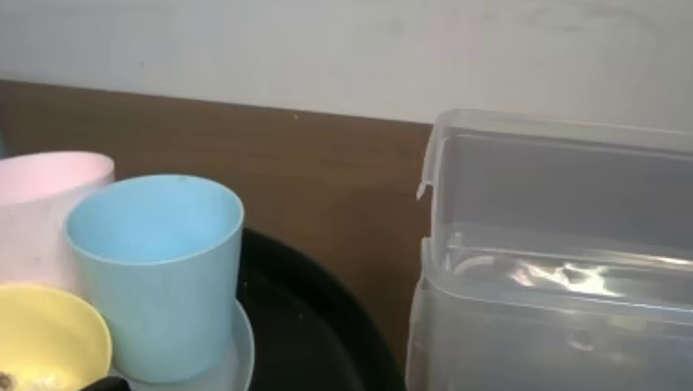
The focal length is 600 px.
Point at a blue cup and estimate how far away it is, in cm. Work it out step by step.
Position in the image: (153, 231)
Edges: (154, 176), (154, 382)
Span in the image = 382 - 176 = 206 px
Physical span: about 10.0 cm
Distance = focal length * physical span / span in the image = 600 * 10.0 / 206 = 29.1 cm
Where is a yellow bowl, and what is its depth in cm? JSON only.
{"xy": [26, 331], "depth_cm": 26.9}
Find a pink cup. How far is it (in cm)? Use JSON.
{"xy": [26, 203], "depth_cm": 26.1}
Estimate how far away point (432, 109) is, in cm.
62.3
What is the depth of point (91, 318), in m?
0.259
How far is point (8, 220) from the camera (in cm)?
26.1
